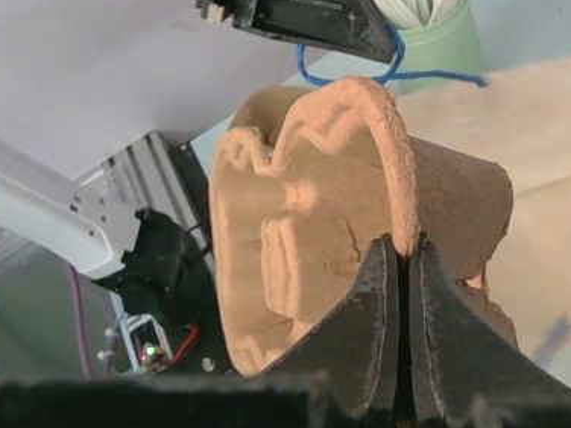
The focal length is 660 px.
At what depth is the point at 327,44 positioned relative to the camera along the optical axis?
0.354 metres

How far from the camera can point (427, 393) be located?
7.0cm

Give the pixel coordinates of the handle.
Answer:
[409,78]

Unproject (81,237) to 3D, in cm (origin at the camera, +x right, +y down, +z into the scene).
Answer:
(-17.5, 2.0, 62.4)

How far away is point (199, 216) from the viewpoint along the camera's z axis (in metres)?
0.861

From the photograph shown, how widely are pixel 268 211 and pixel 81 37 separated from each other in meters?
0.727

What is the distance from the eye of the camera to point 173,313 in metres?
0.731

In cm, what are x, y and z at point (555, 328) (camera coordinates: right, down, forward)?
(25.1, 10.8, 58.4)

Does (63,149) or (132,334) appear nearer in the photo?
(132,334)

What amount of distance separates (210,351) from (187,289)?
7.0cm

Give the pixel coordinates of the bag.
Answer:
(568,178)

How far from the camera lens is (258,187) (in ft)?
0.686

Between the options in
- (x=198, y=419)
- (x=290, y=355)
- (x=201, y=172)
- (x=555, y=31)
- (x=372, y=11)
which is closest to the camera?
(x=198, y=419)

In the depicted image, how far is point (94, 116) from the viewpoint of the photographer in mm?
940

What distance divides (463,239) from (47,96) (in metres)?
0.822

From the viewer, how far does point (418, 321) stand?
0.095 metres

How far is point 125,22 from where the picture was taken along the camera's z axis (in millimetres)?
863

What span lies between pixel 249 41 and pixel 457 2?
369 mm

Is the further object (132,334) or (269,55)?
(269,55)
